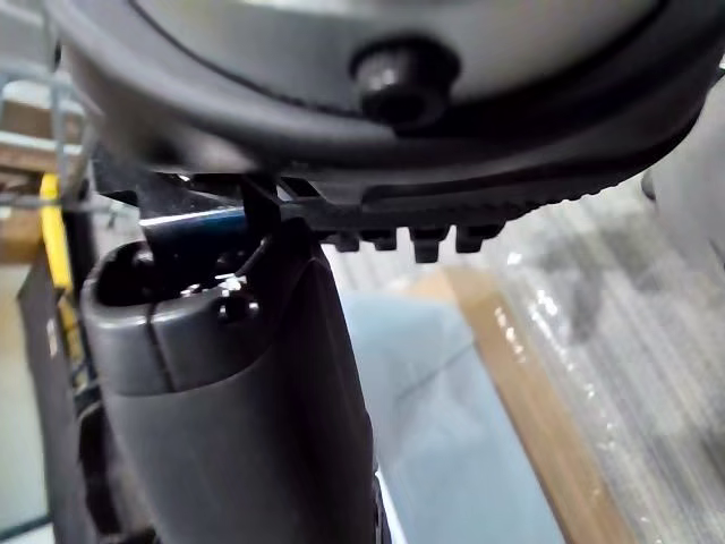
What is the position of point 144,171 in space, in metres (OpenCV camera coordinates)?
(-0.040, -0.019, 0.062)

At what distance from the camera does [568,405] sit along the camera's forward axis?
23.63 inches

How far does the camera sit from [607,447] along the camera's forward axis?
0.572m

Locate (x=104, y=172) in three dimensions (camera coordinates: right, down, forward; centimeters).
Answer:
(-4.8, -1.9, 6.2)

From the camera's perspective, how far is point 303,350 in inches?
2.48

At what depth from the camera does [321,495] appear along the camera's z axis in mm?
68

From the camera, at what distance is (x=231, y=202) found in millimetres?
58

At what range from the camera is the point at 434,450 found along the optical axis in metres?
0.271

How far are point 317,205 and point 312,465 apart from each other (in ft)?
0.172

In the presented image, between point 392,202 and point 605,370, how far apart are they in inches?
25.06

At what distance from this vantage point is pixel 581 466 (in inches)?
22.62

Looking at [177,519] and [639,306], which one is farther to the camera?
[639,306]

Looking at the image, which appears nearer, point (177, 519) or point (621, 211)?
point (177, 519)

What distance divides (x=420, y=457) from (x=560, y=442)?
0.427 metres

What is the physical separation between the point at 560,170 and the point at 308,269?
5.5 centimetres

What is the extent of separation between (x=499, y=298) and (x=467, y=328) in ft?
0.573

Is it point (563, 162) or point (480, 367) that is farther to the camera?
point (480, 367)

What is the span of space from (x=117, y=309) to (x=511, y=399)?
1.755ft

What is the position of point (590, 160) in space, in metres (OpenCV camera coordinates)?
(0.044, -0.023, 0.067)

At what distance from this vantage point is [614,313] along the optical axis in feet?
1.774

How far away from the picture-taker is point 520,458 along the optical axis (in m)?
0.450
